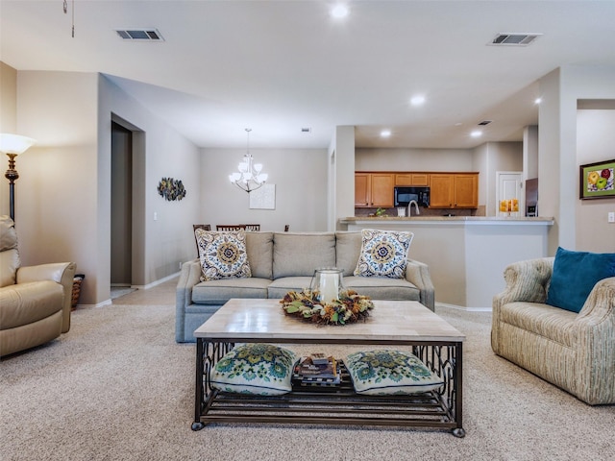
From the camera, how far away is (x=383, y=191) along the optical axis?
7.69m

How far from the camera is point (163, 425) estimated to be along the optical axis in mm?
1656

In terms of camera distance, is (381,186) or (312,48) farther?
(381,186)

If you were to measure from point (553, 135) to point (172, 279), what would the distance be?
611cm

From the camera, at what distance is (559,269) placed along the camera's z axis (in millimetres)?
2371

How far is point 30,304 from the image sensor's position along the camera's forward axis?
2.48m

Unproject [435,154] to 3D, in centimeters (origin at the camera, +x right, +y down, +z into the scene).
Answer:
(298, -177, 792)

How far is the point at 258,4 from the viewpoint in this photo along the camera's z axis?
8.84ft

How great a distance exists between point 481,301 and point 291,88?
3.55 meters

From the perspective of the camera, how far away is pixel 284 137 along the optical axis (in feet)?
23.2

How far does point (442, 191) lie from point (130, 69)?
6435mm

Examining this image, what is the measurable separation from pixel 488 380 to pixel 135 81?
4792 millimetres

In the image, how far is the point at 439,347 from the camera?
168cm

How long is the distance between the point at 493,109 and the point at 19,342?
6.21m

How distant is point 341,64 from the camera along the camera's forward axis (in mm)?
3719

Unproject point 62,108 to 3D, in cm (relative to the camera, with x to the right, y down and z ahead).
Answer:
(-286, -143, 398)

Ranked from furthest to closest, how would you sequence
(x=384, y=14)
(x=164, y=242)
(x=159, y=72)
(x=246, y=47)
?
(x=164, y=242) > (x=159, y=72) > (x=246, y=47) > (x=384, y=14)

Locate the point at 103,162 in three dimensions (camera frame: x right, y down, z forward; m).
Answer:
(-2.46, -0.82, 4.11)

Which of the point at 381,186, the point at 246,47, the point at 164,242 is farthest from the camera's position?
the point at 381,186

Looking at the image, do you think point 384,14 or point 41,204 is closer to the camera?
point 384,14

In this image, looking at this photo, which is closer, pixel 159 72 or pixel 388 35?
pixel 388 35

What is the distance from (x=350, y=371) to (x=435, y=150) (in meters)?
7.12

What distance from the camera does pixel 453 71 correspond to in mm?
3877
